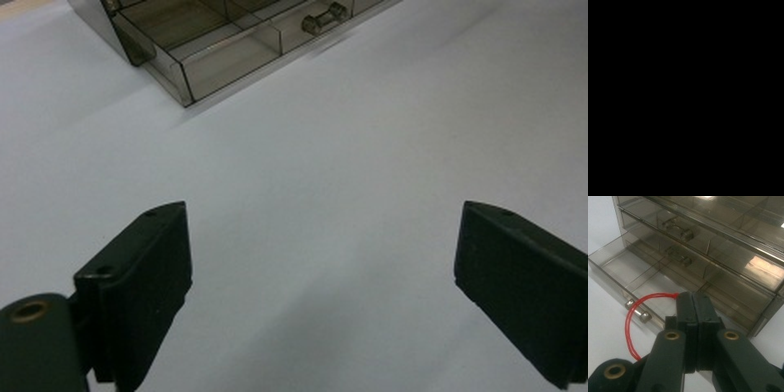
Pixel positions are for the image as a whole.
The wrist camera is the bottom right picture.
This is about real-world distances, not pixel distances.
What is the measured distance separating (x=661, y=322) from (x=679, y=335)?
119 mm

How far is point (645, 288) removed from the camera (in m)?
0.24

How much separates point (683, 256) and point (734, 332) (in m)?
0.15

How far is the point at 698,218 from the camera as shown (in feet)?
0.54

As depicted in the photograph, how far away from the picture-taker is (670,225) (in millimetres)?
184

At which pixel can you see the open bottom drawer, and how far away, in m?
[624,273], 0.255 m

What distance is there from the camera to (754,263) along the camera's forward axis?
0.510 feet

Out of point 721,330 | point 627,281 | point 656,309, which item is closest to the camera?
point 721,330

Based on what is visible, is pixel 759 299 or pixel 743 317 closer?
pixel 759 299

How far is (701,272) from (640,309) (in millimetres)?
83

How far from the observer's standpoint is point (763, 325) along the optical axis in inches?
7.35

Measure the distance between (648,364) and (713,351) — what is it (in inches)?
1.39

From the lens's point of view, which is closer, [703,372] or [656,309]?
[703,372]

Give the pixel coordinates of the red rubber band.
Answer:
(632, 322)

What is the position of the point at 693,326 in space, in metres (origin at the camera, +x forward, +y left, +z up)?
(0.080, -0.003, -0.015)

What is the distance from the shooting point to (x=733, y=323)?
21.7cm

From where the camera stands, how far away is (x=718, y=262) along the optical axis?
0.18 m

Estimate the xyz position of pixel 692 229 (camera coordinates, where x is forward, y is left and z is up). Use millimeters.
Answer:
(176, -6, 63)

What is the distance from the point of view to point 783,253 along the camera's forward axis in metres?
0.14
